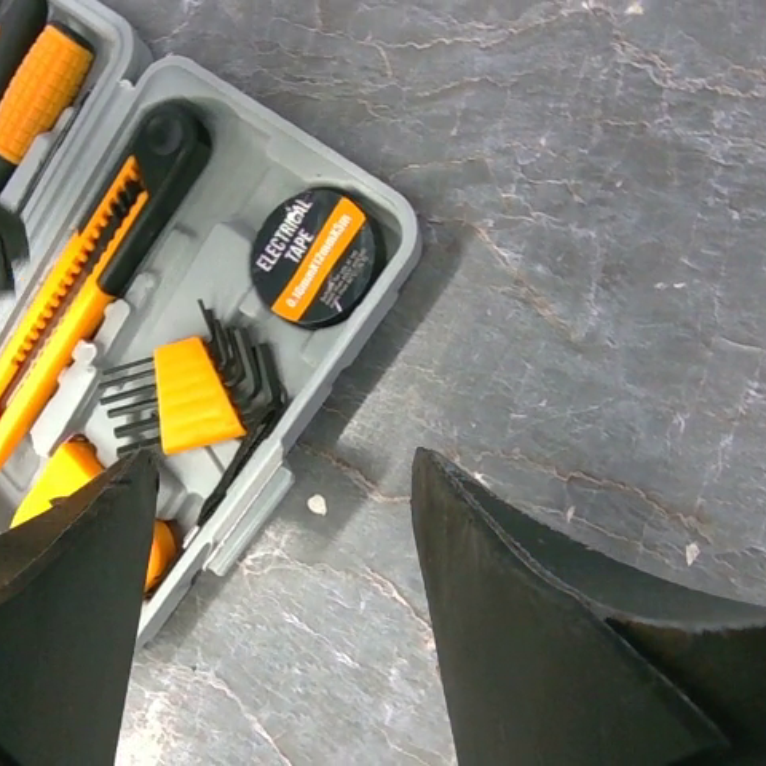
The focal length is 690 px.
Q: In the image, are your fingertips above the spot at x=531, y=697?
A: Yes.
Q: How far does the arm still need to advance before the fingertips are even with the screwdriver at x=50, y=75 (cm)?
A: 17.6 cm ahead.
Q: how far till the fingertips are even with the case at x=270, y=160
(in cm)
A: It's 13.0 cm.
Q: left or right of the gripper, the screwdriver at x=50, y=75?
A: Left, I think.
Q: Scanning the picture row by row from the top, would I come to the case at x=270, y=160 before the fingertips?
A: Yes.
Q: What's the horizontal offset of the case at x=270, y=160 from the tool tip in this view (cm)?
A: 0.5 cm left, more or less.
